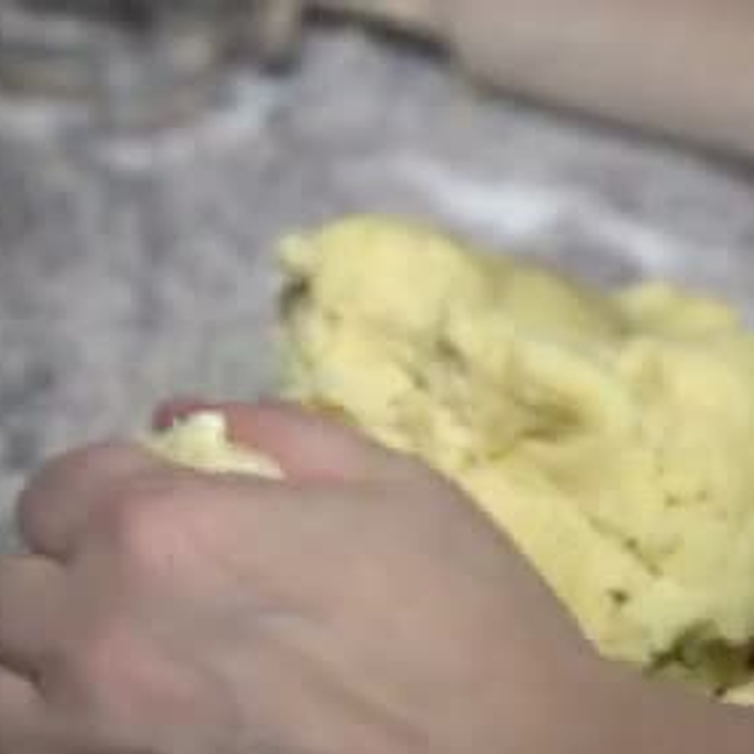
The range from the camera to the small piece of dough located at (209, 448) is 29.9 inches.
